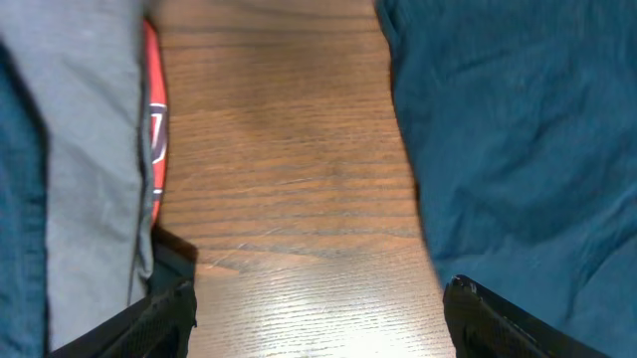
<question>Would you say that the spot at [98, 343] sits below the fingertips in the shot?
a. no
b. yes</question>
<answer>b</answer>
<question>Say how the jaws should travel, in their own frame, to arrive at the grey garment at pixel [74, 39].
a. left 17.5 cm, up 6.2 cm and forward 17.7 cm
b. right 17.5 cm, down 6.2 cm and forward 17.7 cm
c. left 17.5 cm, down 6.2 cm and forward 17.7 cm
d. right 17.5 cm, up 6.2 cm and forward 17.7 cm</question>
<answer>a</answer>
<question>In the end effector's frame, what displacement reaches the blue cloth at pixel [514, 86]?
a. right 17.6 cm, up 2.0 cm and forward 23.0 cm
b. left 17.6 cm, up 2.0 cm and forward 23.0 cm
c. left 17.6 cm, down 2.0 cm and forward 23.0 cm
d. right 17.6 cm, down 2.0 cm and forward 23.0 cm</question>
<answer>a</answer>
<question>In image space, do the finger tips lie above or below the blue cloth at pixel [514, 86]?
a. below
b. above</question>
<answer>a</answer>
